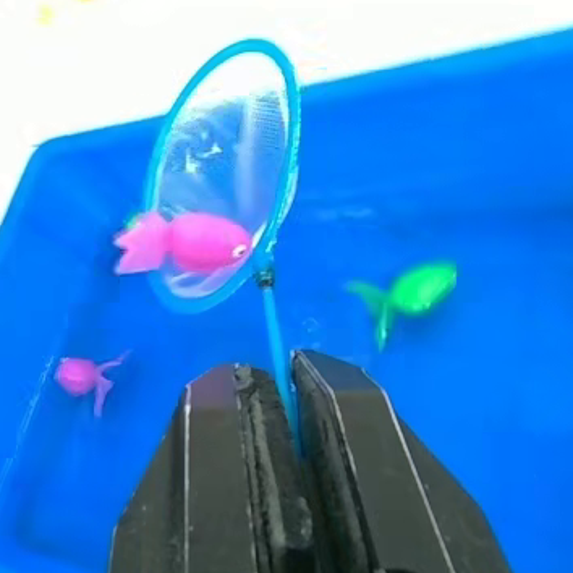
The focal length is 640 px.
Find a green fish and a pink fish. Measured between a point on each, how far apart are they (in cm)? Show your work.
Green fish: pixel (420, 288), depth ≈ 21.3 cm
Pink fish: pixel (203, 241), depth ≈ 17.7 cm
Offset in the image plane ≈ 7.2 cm
Depth offset = 21.3 - 17.7 = 3.6 cm
Distance = sqrt(offset in the image plane^2 + depth offset^2) = sqrt(7.2^2 + 3.6^2) = 8.0 cm
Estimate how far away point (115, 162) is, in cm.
29.1
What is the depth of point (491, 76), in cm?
18.3
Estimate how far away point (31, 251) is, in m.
0.299
